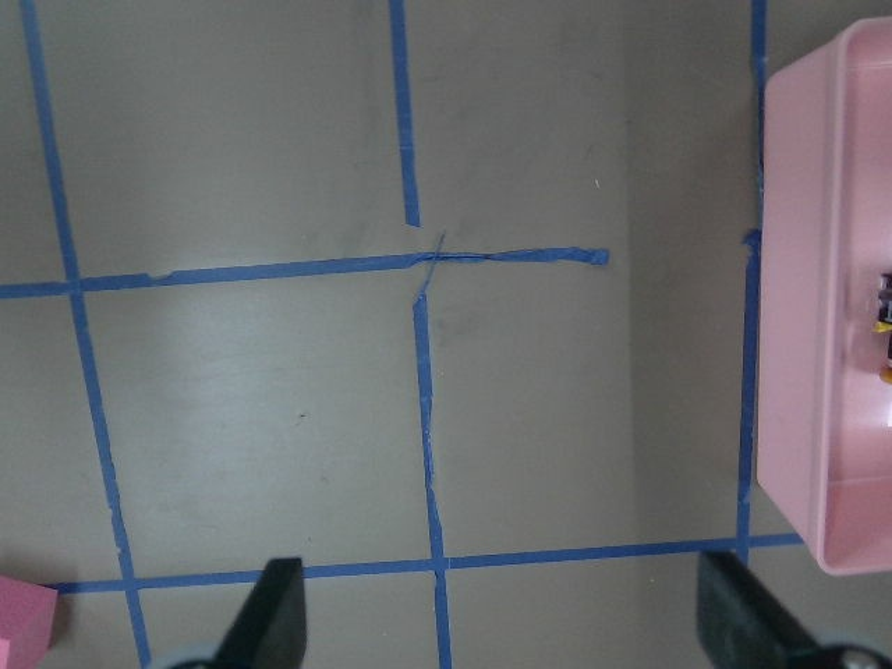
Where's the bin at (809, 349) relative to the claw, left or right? Right
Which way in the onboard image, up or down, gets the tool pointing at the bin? Up
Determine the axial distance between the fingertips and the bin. About 23.3 centimetres
